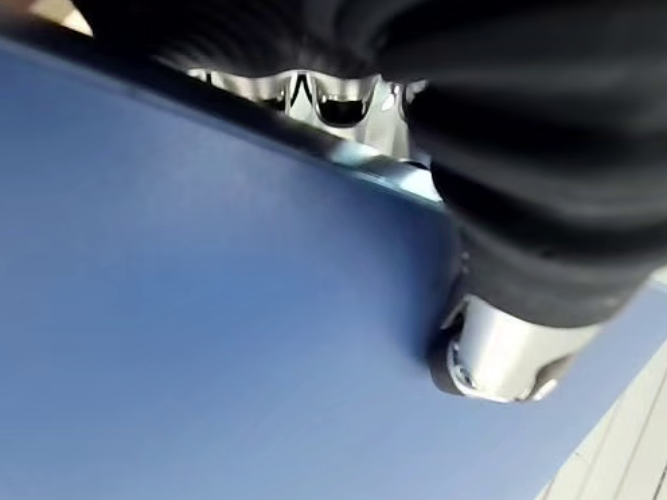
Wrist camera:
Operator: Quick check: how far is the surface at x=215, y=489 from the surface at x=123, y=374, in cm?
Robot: Around 4.3 cm
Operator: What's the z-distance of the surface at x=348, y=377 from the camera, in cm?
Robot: Around 10.0 cm
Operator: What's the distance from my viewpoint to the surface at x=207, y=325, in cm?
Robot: Around 7.9 cm
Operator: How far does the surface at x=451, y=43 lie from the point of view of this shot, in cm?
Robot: Around 5.5 cm
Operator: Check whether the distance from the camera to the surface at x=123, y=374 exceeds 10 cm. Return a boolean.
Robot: False
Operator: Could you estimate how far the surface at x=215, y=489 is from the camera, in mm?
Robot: Around 96 mm
